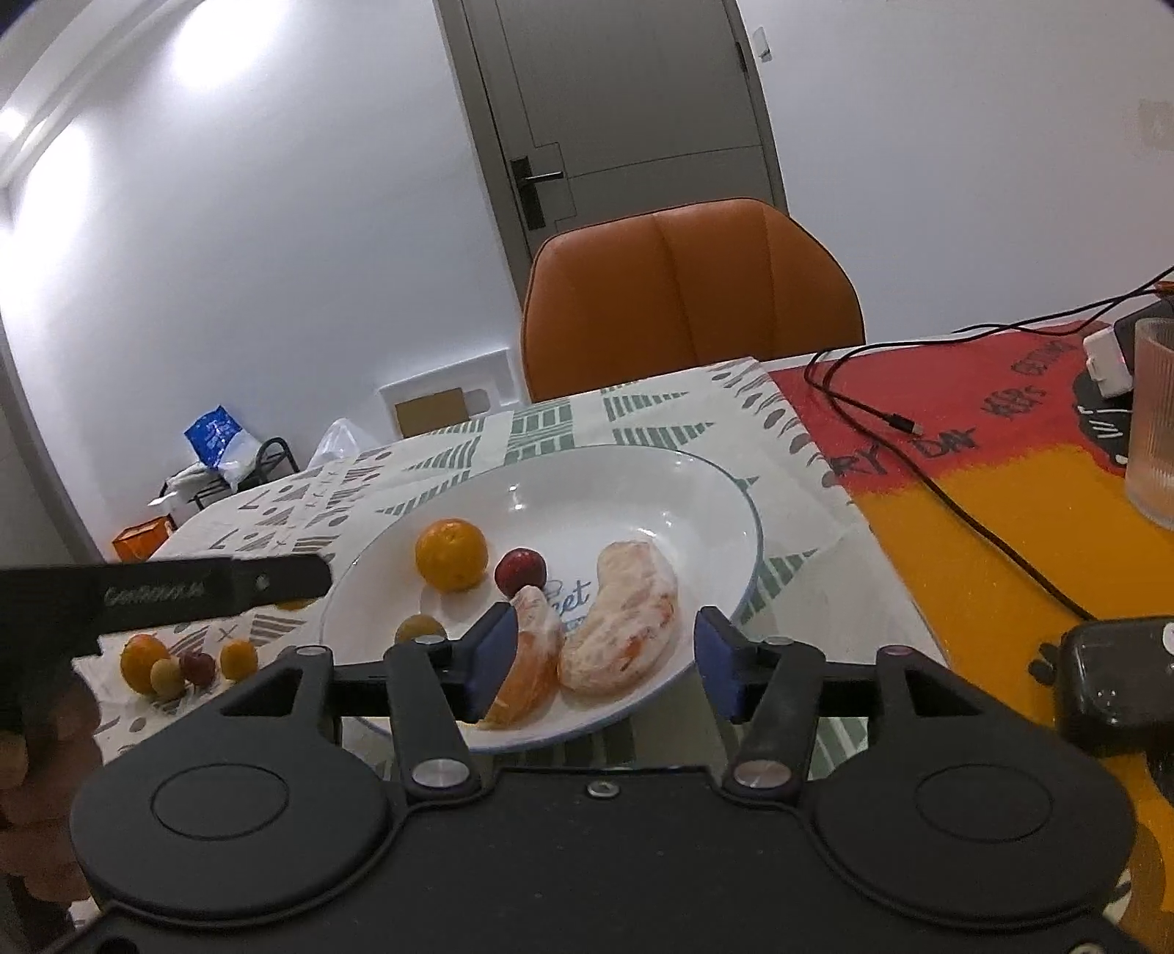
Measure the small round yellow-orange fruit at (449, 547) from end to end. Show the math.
Real size ≈ 3.8 cm
Endpoints: (446, 520), (456, 591)
Apparent size = √((456 − 446)² + (591 − 520)²) = 72 px
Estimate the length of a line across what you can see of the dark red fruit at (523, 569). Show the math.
Real size ≈ 2.6 cm
Endpoints: (494, 579), (544, 563)
Apparent size = √((544 − 494)² + (579 − 563)²) = 52 px
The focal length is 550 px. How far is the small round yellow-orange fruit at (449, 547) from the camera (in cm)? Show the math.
Depth = focal length × real size ÷ apparent size = 550 × 3.8 ÷ 72 = 29.0 cm
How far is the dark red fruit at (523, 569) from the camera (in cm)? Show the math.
Depth = focal length × real size ÷ apparent size = 550 × 2.6 ÷ 52 = 27.5 cm
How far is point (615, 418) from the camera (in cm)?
44.9
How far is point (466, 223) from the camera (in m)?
1.515
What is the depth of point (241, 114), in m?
1.238
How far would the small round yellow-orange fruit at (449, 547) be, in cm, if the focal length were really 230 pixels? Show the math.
Depth = focal length × real size ÷ apparent size = 230 × 3.8 ÷ 72 = 12.1 cm
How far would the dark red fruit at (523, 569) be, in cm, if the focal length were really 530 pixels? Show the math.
Depth = focal length × real size ÷ apparent size = 530 × 2.6 ÷ 52 = 26.5 cm
